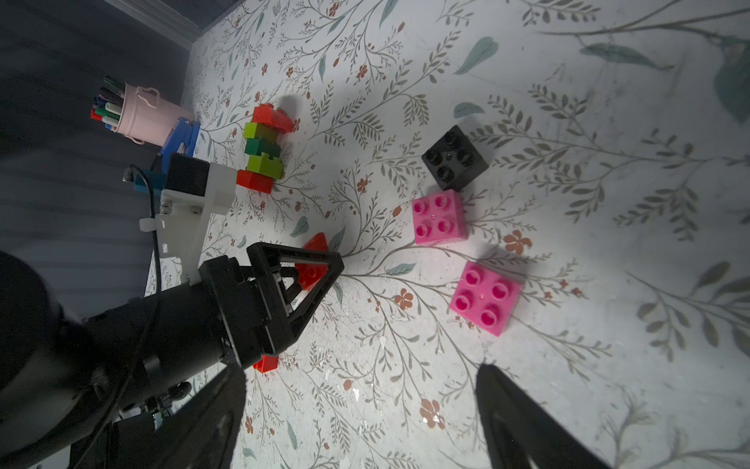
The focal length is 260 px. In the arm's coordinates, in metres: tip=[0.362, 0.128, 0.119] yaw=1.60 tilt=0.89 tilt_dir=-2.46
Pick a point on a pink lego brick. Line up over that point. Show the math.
Pink lego brick: pixel (485, 297)
Where the gripper would land: (462, 337)
Error right in the image ≈ 0.022 m
Error up in the image ≈ 0.026 m
Image right, in the arm's axes = (cos(yaw), sin(yaw)) = (cos(1.60), sin(1.60)) = (-0.029, 1.000)
Image up, in the arm's axes = (-sin(yaw), cos(yaw)) = (-1.000, -0.029)
Move = error right · image right + error up · image up = 0.022 · (-0.029, 1.000) + 0.026 · (-1.000, -0.029) = (-0.027, 0.021) m
Target = tip + move = (0.362, 0.128) + (-0.027, 0.021) = (0.335, 0.149) m
Length of the move = √((-0.027)² + 0.021²) = 0.034 m
Lined up before the move (within 0.02 m)? 0.034 ≥ 0.02, so no
